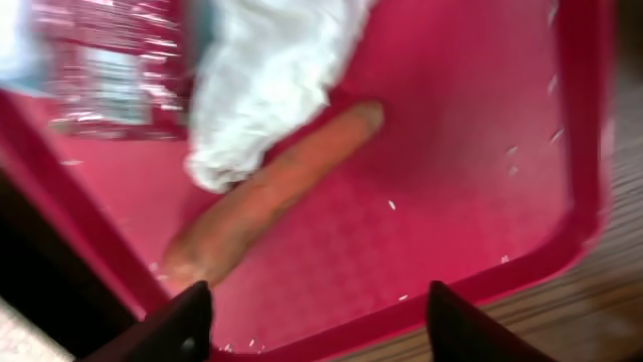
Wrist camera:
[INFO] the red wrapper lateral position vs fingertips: left 8 centimeters
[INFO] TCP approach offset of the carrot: 7 centimeters
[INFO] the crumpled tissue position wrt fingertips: left 2 centimeters, up 5 centimeters, forward 8 centimeters
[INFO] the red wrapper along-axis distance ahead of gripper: 6 centimeters
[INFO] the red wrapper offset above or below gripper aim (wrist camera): up 6 centimeters
